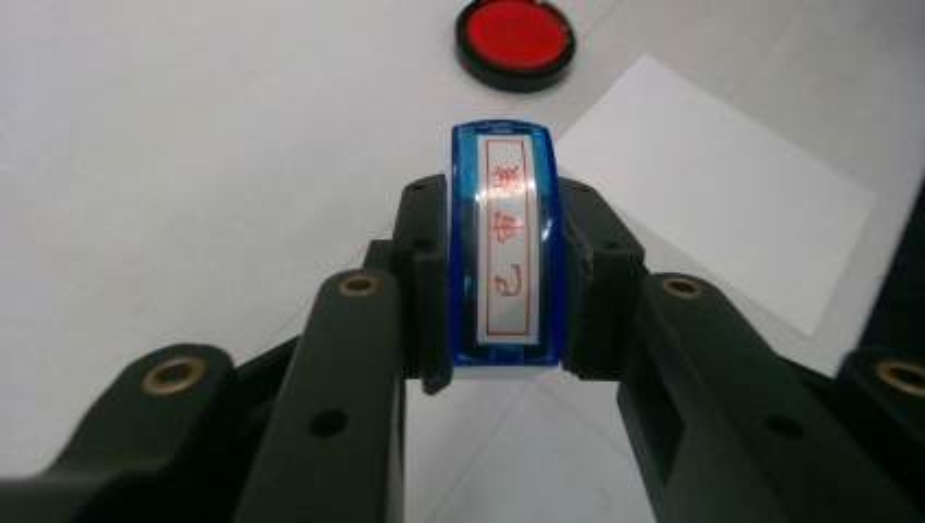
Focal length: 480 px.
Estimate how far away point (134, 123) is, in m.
0.231
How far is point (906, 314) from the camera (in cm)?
22.3
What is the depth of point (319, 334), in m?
0.068
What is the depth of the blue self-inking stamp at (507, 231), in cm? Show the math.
Physical size: about 5.6 cm
Opposite edges: (507, 120), (507, 365)
Size in pixels = 365 - 120 = 245 px
Distance = focal length * physical size / size in pixels = 480 * 5.6 / 245 = 11.0 cm
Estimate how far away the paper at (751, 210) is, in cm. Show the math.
Physical size: about 14.9 cm
Opposite edges: (587, 111), (843, 266)
Size in pixels = sqrt((843 - 587)^2 + (266 - 111)^2) = 299 px
Distance = focal length * physical size / size in pixels = 480 * 14.9 / 299 = 23.9 cm
